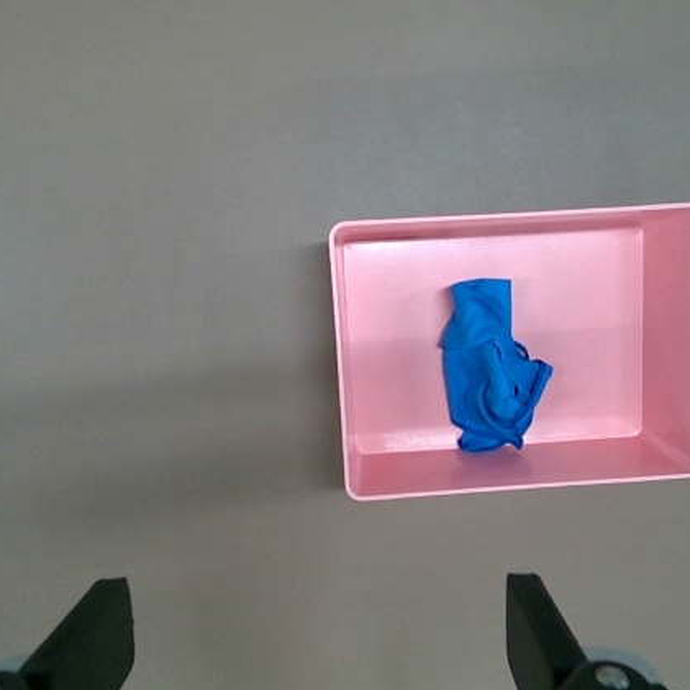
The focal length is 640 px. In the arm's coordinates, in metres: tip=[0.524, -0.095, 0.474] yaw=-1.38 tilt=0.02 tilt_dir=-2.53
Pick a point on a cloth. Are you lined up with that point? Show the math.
Cloth: pixel (494, 382)
Going straight down, the gripper lands at: (341, 368)
Error right in the image ~ 0.137 m
Error up in the image ~ -0.018 m
Image right, in the arm's axes = (cos(yaw), sin(yaw)) = (cos(-1.38), sin(-1.38)) = (0.190, -0.982)
Image up, in the arm's axes = (-sin(yaw), cos(yaw)) = (0.982, 0.190)
Move = error right * image right + error up * image up = 0.137 * (0.190, -0.982) + (-0.018) * (0.982, 0.190) = (0.008, -0.138) m
Target = tip + move = (0.524, -0.095) + (0.008, -0.138) = (0.532, -0.233) m
Distance to move = sqrt(0.008**2 + (-0.138)**2) = 0.138 m
Lined up (within 0.02 m)? 0.138 >= 0.02, so no
